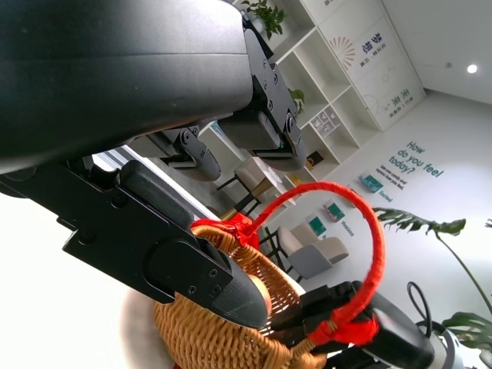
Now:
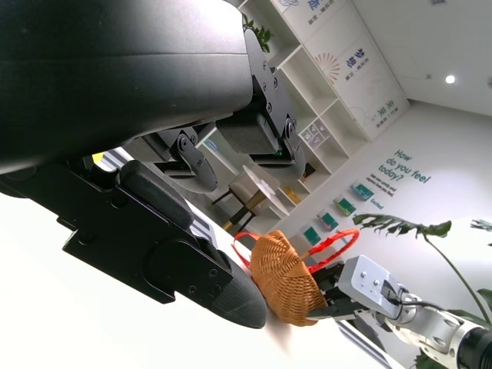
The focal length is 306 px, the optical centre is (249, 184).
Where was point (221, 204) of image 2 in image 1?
[226, 190]
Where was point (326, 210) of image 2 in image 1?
[332, 200]
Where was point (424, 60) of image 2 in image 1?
[445, 47]
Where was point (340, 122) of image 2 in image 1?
[352, 110]
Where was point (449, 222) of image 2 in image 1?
[463, 220]
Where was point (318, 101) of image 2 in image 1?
[330, 87]
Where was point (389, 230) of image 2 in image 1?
[399, 225]
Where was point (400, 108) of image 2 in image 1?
[416, 98]
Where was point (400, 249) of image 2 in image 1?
[408, 244]
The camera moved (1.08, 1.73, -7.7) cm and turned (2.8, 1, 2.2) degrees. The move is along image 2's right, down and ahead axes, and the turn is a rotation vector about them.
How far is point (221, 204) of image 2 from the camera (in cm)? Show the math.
In image 1: (226, 190)
Lens distortion: small
Without the rotation = (226, 190) rotated by (-2.8, -1, -2.2) degrees = (221, 206)
Parallax in y = 206 - 204 = 2 px, too small to triangulate
Depth by eye: about 386.5 cm
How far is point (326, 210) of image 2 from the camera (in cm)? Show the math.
In image 1: (332, 200)
Lens distortion: small
Without the rotation = (332, 200) rotated by (-2.8, -1, -2.2) degrees = (327, 212)
Parallax in y = 212 - 210 = 2 px, too small to triangulate
Depth by eye: about 399.2 cm
